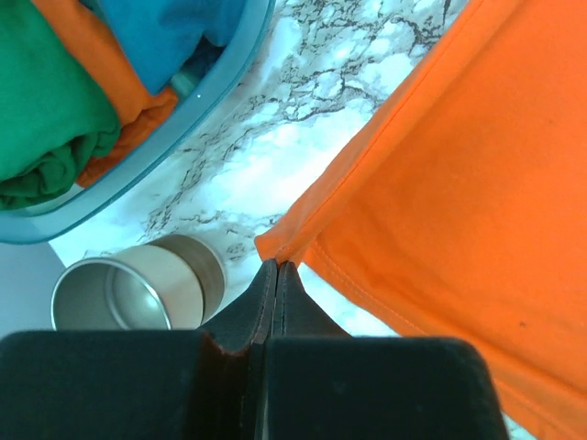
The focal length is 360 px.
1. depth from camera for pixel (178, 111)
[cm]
around 16.6 centimeters
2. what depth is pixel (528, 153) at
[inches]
around 7.9 inches
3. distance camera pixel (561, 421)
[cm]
around 22.1 centimeters
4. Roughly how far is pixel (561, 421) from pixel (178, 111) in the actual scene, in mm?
around 286 millimeters
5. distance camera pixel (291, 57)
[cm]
around 22.3 centimeters
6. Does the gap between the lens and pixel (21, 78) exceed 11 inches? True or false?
false
